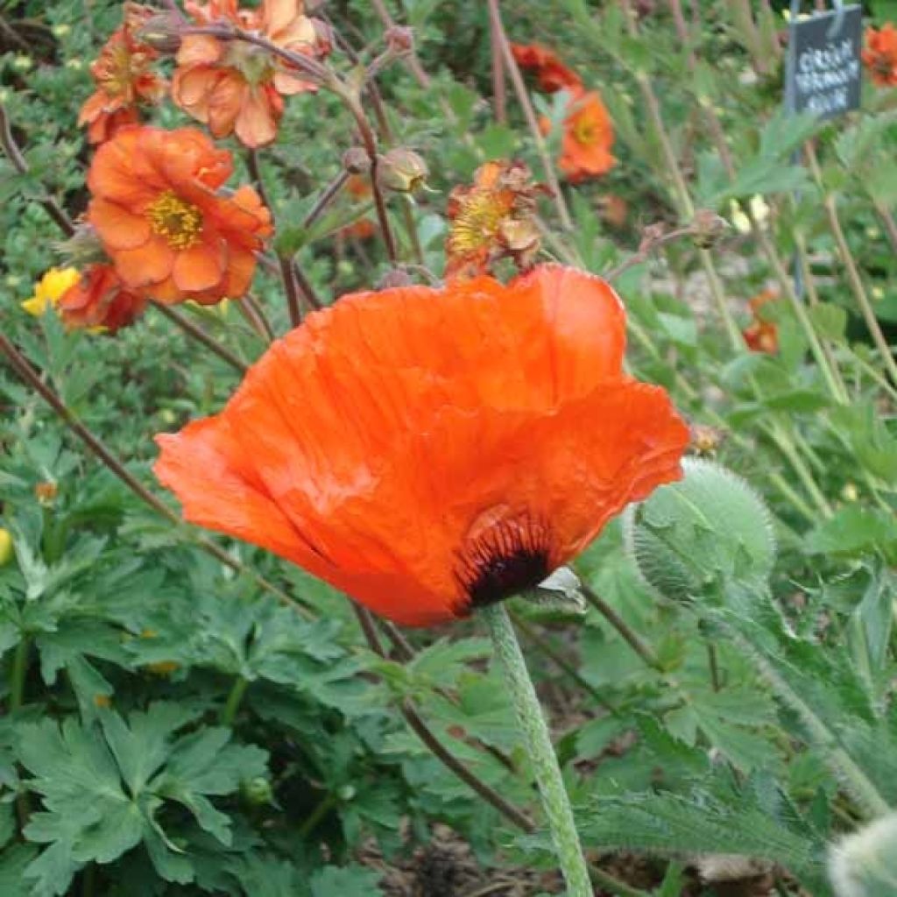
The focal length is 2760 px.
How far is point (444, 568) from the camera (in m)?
0.448
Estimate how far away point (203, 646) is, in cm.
70.8
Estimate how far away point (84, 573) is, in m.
0.722
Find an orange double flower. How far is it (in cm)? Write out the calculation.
Location: (175, 216)
Endpoints: (107, 143), (245, 292)
Apparent span = √((245 - 107)² + (292 - 143)²) = 203 px
Physical span ≈ 4.8 cm
Depth = focal length × physical span / apparent span = 2760 × 4.8 / 203 = 65.3 cm
